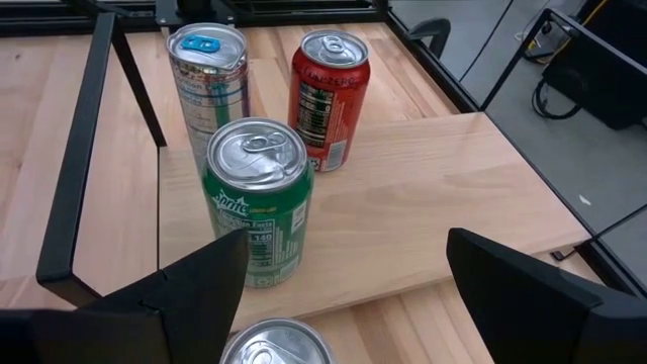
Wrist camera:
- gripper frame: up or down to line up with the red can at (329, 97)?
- Up.
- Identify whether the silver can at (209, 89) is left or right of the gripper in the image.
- Left.
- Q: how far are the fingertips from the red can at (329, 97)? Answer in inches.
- 6.7in.
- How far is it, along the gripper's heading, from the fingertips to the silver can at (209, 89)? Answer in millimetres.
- 135mm.
